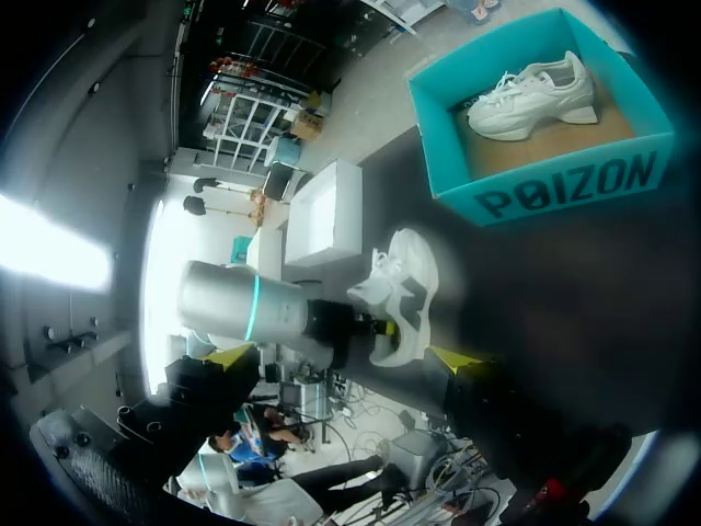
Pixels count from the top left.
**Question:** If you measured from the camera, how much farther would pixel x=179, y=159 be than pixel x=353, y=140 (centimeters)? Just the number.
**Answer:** 153

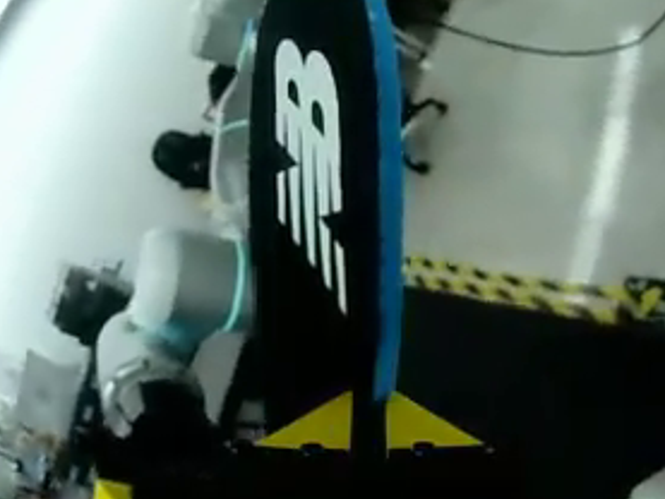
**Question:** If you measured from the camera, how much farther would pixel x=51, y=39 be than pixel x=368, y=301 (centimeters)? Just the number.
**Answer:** 253

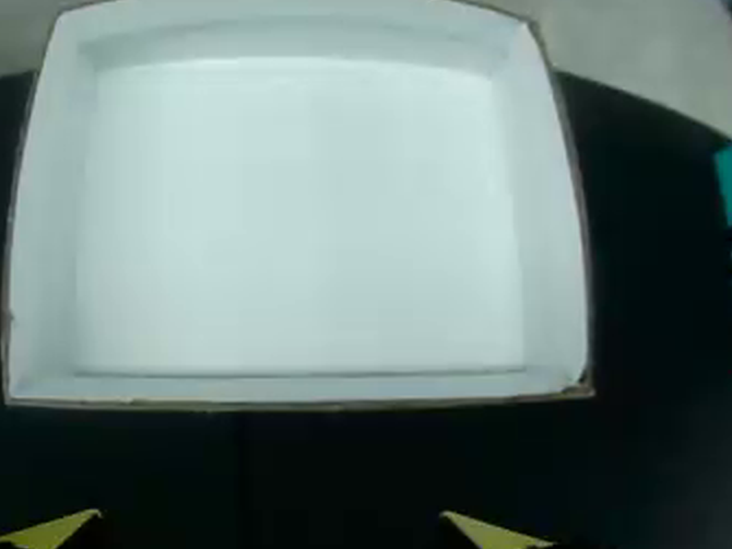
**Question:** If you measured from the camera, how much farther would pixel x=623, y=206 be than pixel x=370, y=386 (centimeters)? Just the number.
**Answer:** 14

